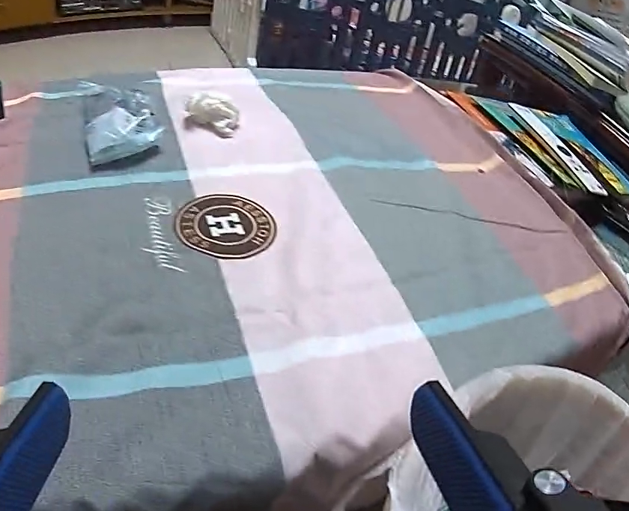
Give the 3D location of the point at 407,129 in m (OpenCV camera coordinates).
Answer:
(0.124, -0.162, 0.576)

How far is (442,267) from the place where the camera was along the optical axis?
38.8cm

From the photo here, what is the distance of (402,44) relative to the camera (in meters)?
1.75

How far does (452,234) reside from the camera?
42.8cm

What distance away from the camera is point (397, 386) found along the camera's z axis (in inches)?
11.36

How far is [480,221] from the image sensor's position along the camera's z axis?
1.504 feet

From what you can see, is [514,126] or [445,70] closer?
[514,126]

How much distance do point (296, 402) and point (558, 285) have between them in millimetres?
299

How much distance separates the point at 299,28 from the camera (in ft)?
5.12

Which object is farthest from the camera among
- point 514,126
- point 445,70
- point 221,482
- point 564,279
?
point 445,70

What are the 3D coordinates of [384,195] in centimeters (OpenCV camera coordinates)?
(7.0, -5.9, 44.8)

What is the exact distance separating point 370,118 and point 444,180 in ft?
0.46

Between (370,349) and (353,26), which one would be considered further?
(353,26)

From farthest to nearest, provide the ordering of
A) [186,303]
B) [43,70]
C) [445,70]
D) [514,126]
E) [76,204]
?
[445,70]
[43,70]
[514,126]
[76,204]
[186,303]

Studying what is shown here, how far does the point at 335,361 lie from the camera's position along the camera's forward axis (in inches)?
11.52

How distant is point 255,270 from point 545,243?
1.057 feet

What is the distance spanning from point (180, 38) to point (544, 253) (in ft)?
6.80

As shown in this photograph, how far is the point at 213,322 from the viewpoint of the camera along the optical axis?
0.963 ft

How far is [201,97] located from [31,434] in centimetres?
43.4

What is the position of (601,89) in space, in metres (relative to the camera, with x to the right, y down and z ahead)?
(0.527, -0.290, 0.669)

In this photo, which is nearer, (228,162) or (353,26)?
(228,162)

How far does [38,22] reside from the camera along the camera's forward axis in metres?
1.73

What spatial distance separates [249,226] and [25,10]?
215.3cm
